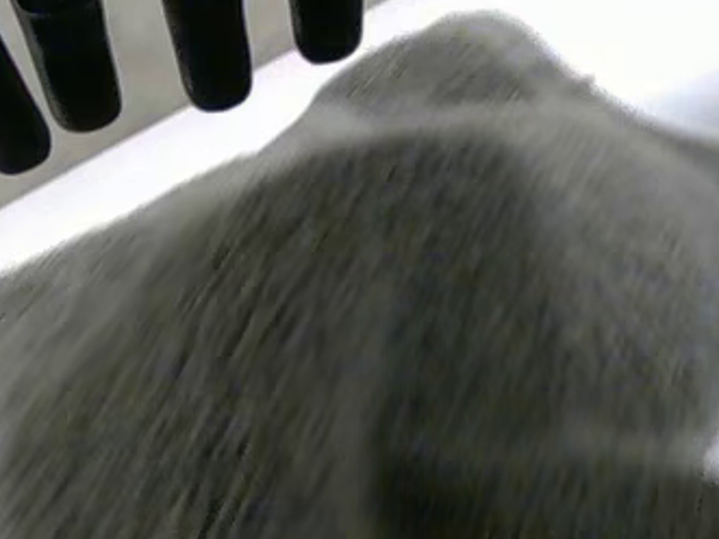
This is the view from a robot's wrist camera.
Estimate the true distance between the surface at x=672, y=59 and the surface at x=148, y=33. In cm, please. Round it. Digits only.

42

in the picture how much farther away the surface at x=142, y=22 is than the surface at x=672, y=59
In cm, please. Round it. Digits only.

24

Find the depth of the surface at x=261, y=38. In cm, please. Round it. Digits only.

74

